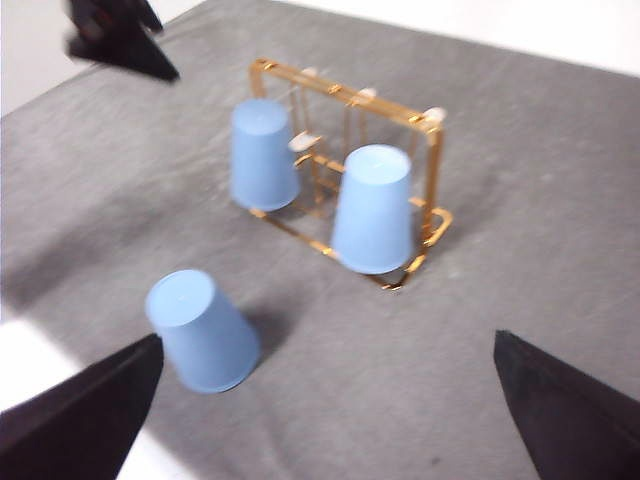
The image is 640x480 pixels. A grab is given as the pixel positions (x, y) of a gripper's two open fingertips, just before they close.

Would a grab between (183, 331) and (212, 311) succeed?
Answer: No

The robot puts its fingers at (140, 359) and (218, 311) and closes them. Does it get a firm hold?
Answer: No

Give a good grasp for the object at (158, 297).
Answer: [[154, 349], [238, 294]]

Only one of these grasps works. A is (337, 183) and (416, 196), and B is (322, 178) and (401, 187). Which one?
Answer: A

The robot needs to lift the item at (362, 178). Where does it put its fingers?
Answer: [[336, 177], [412, 212]]

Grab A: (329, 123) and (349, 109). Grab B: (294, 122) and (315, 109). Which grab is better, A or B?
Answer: A

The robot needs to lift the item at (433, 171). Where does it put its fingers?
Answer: [[327, 122], [343, 105]]

